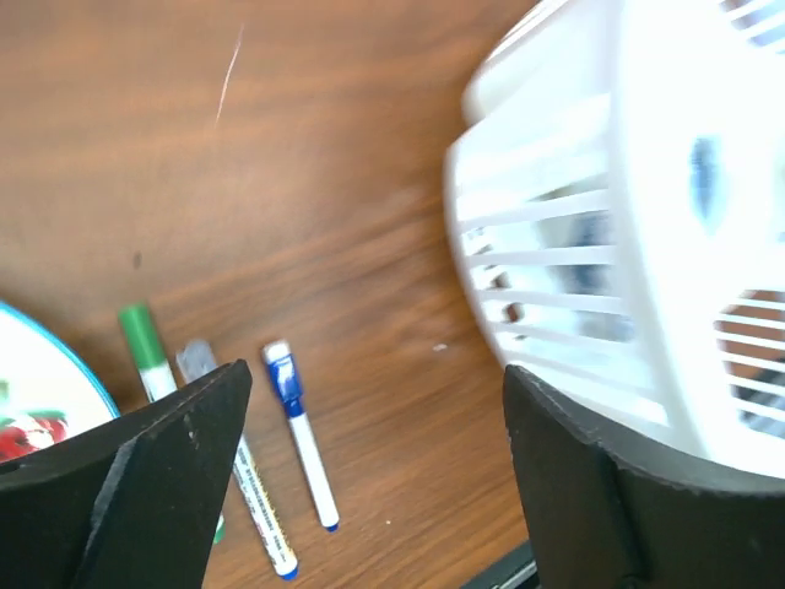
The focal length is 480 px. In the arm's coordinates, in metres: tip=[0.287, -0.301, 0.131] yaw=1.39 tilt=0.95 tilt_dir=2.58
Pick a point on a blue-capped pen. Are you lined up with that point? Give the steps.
Blue-capped pen: pixel (282, 371)
Going straight down, the gripper lands at: (279, 346)
Offset right in the image ≈ 0.001 m
Offset up in the image ≈ -0.013 m
Image right, in the arm's axes = (cos(yaw), sin(yaw)) = (cos(1.39), sin(1.39)) = (0.180, 0.984)
Image up, in the arm's axes = (-sin(yaw), cos(yaw)) = (-0.984, 0.180)
Move = offset right × image right + offset up × image up = 0.001 × (0.180, 0.984) + (-0.013) × (-0.984, 0.180) = (0.013, -0.001) m
Target = tip + move = (0.287, -0.301) + (0.013, -0.001) = (0.300, -0.302) m
Distance to move = √(0.013² + (-0.001)²) = 0.013 m
Lined up (within 0.02 m)? 0.013 < 0.02, so yes
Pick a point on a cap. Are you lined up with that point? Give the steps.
Cap: pixel (149, 355)
Going straight down, the gripper lands at: (279, 346)
Offset right in the image ≈ -0.062 m
Offset up in the image ≈ -0.002 m
Image right, in the arm's axes = (cos(yaw), sin(yaw)) = (cos(1.39), sin(1.39)) = (0.180, 0.984)
Image up, in the arm's axes = (-sin(yaw), cos(yaw)) = (-0.984, 0.180)
Move = offset right × image right + offset up × image up = -0.062 × (0.180, 0.984) + (-0.002) × (-0.984, 0.180) = (-0.009, -0.061) m
Target = tip + move = (0.287, -0.301) + (-0.009, -0.061) = (0.278, -0.362) m
Distance to move = √((-0.009)² + (-0.061)²) = 0.062 m
Lined up (within 0.02 m)? 0.062 ≥ 0.02, so no
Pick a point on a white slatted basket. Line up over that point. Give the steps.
White slatted basket: pixel (615, 201)
Going straight down, the gripper lands at: (279, 346)
Offset right in the image ≈ 0.081 m
Offset up in the image ≈ 0.059 m
Image right, in the arm's axes = (cos(yaw), sin(yaw)) = (cos(1.39), sin(1.39)) = (0.180, 0.984)
Image up, in the arm's axes = (-sin(yaw), cos(yaw)) = (-0.984, 0.180)
Move = offset right × image right + offset up × image up = 0.081 × (0.180, 0.984) + 0.059 × (-0.984, 0.180) = (-0.043, 0.090) m
Target = tip + move = (0.287, -0.301) + (-0.043, 0.090) = (0.244, -0.211) m
Distance to move = √((-0.043)² + 0.090²) = 0.100 m
Already lined up (within 0.02 m)? 0.100 ≥ 0.02, so no
